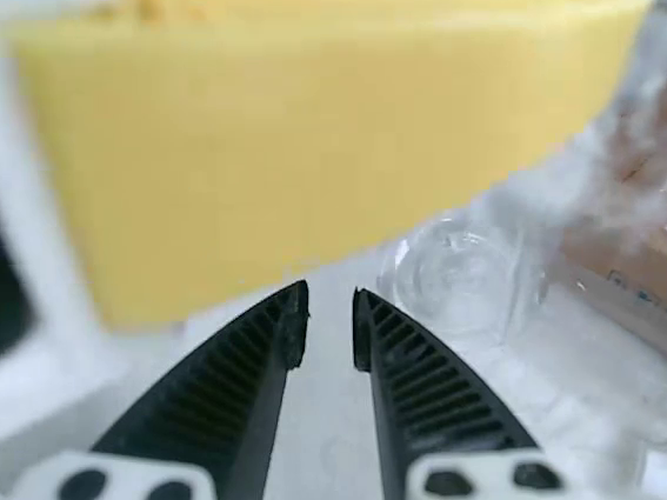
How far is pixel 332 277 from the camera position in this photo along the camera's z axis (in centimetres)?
26.6

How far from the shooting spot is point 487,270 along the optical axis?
0.252 metres

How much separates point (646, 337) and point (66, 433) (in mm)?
246

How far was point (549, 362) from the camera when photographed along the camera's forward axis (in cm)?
21.9

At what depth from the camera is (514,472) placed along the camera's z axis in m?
0.077

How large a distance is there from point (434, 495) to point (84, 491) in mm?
48

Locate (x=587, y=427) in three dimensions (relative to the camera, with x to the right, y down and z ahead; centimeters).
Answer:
(9.7, 6.8, 20.1)

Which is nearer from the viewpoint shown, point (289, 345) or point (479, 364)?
point (289, 345)

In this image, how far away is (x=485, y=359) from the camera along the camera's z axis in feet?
0.740

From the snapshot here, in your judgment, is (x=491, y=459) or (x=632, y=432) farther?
(x=632, y=432)

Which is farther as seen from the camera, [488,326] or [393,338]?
[488,326]

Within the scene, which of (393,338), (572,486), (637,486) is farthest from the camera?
(637,486)

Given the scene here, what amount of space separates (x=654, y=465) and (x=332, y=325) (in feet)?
0.451

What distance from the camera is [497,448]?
8.4 centimetres

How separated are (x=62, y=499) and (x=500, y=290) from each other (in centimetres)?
20.7

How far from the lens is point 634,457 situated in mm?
192

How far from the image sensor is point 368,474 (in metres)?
0.206

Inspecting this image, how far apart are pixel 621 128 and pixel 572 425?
0.170 metres

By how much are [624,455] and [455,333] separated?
0.254 ft

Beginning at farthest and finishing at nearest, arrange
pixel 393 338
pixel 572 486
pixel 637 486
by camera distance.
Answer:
pixel 637 486 > pixel 393 338 > pixel 572 486

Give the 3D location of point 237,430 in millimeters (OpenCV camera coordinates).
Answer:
(-16, 31, 91)

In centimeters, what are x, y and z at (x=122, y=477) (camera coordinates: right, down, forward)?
(-2.9, 3.1, 7.5)

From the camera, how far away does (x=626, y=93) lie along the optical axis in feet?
0.975
